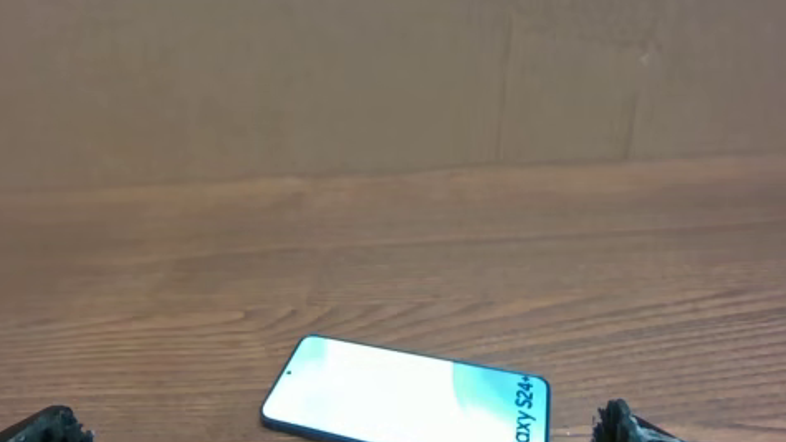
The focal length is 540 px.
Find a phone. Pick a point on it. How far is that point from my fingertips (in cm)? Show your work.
Where the fingertips would meet: at (340, 436), depth ≈ 9.5 cm
Phone: at (437, 413), depth ≈ 29.9 cm
Ahead = object depth − fingertip depth = 29.9 − 9.5 = 20.4 cm
Right of the fingertips ≈ 5.2 cm
Down from the fingertips ≈ 5.9 cm
Distance = √(ahead² + right² + down²) = √(20.4² + 5.2² + 5.9²) = 21.9 cm
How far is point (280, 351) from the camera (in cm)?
36.3
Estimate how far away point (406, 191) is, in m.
0.569
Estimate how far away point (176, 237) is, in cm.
51.2
